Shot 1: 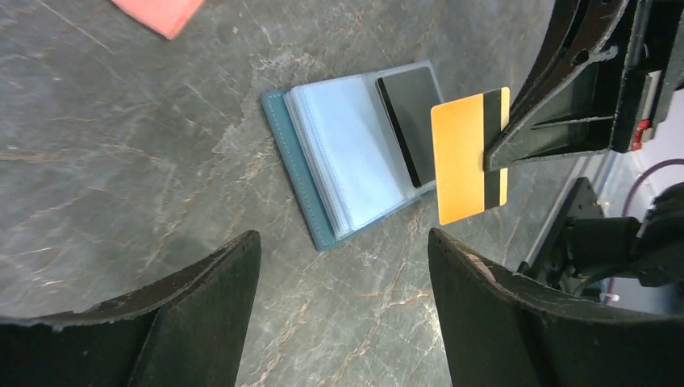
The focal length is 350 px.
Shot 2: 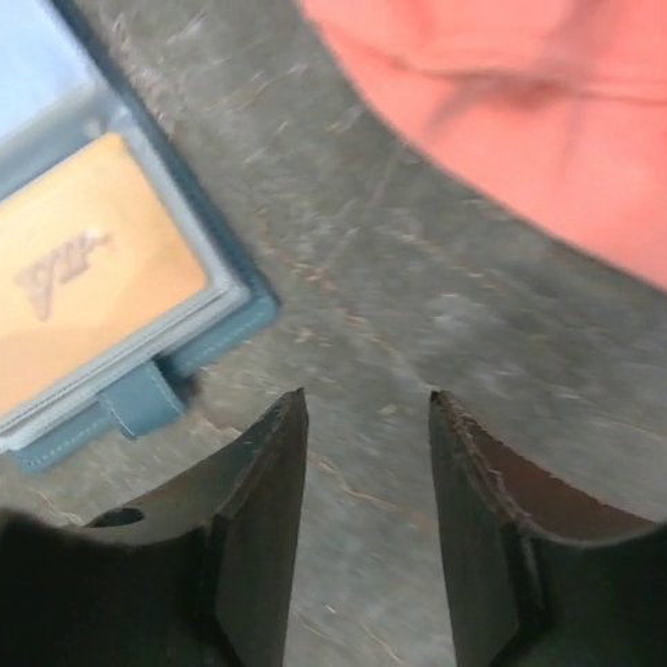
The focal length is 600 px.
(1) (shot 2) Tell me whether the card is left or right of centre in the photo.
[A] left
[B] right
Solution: A
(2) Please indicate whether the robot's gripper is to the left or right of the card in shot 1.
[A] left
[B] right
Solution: A
